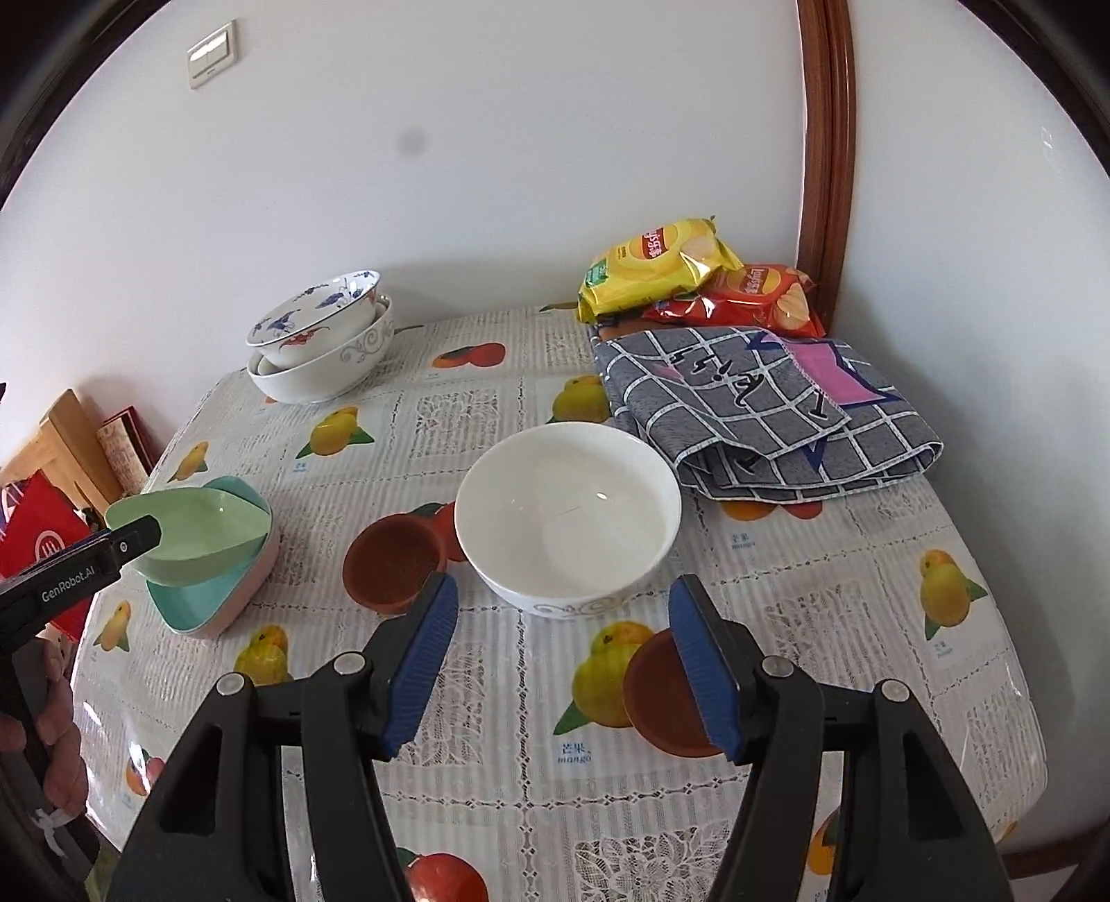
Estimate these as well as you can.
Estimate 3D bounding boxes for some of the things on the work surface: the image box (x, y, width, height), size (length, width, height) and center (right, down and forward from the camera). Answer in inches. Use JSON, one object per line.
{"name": "large white bowl", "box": [454, 422, 227, 197], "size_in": [4.8, 4.6, 2.3], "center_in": [0.3, 1.8, 9.8]}

